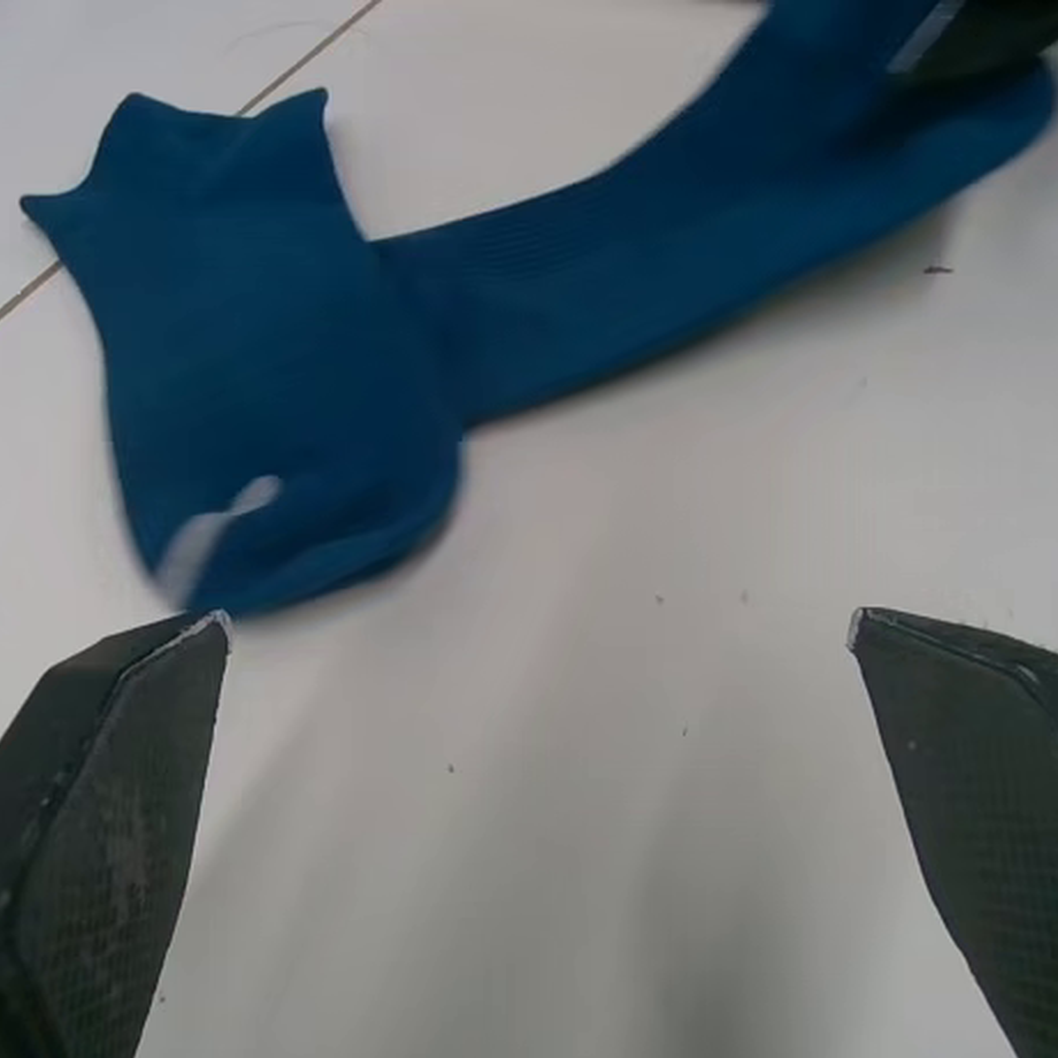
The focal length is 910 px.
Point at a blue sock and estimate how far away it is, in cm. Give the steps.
Pixel: (302, 369)
Edges: (109, 384), (1048, 73)
Size in pixels = √((1048 − 109)² + (384 − 73)²) = 989 px
Actual size ≈ 22.9 cm
Depth = focal length × actual size ÷ size in pixels = 910 × 22.9 ÷ 989 = 21.1 cm
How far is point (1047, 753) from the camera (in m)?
0.069
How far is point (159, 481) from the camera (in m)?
0.197
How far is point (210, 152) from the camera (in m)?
0.264
